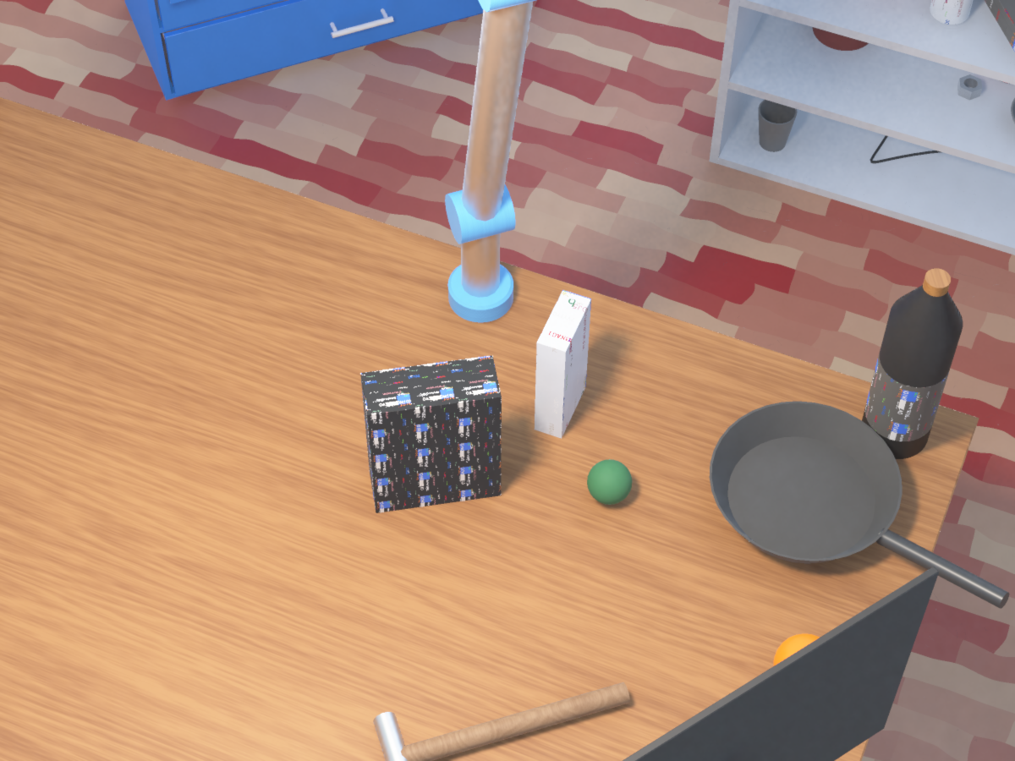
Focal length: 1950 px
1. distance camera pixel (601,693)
About 2.28 m from the camera.
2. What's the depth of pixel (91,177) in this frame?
Looks like 2.79 m.
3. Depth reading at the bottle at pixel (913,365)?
Its depth is about 2.35 m.
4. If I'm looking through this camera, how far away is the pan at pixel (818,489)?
Around 2.48 m.
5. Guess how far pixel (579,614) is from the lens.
About 2.37 m.
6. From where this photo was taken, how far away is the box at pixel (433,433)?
The depth is 2.34 m.
